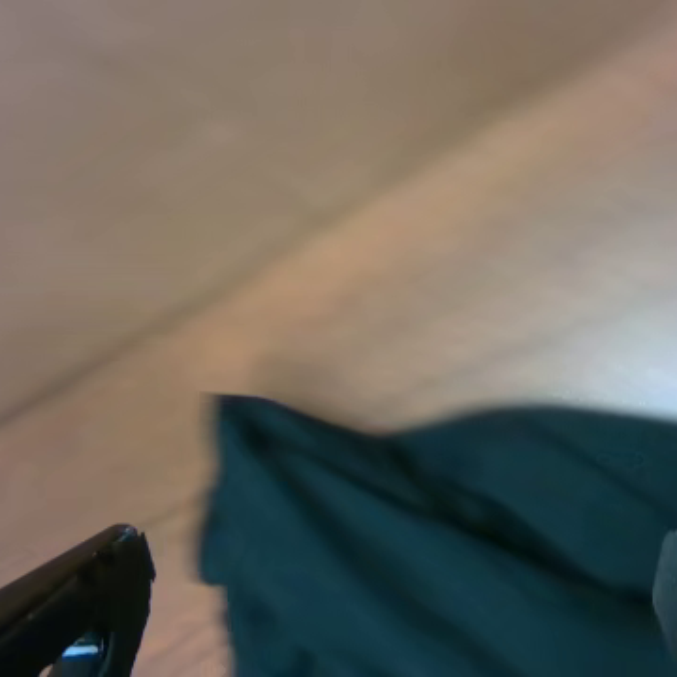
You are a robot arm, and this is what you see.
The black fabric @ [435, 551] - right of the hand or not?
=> Yes
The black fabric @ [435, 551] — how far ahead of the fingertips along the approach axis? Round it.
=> 7 in
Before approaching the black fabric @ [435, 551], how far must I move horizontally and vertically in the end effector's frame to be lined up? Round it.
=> Right: 1 in and down: 7 in
